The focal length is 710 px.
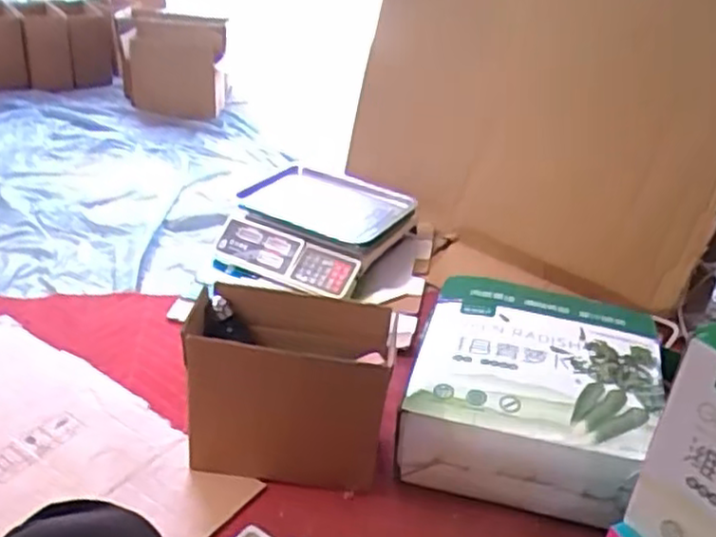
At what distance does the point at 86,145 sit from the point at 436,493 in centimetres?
160.1

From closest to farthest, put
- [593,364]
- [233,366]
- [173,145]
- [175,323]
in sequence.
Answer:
1. [233,366]
2. [593,364]
3. [175,323]
4. [173,145]

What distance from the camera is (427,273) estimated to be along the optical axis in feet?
5.065

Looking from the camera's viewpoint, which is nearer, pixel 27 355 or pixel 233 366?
pixel 233 366

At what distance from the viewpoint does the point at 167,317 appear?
135.7 cm

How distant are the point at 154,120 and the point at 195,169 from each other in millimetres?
464

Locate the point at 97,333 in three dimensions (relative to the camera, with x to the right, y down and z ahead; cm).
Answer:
(-49.3, 12.3, 134.7)

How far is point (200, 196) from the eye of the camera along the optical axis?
1.888 metres

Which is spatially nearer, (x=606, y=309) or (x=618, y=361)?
(x=618, y=361)

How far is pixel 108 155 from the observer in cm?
207.0

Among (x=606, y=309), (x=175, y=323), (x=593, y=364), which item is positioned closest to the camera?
(x=593, y=364)

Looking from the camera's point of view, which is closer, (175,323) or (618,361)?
(618,361)

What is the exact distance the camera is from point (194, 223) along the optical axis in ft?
5.773

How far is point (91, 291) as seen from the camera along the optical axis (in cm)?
146.5

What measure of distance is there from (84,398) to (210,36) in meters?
1.560

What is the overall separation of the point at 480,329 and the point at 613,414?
0.240 m

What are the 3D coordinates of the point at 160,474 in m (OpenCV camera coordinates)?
(-0.282, 0.295, 1.015)

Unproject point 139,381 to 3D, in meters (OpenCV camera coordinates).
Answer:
(-0.374, 0.194, 1.215)

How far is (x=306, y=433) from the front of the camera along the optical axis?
0.957 meters

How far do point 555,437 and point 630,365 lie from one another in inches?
8.12

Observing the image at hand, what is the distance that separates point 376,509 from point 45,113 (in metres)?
1.931

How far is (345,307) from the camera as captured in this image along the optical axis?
39.79 inches

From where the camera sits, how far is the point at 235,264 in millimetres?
1549
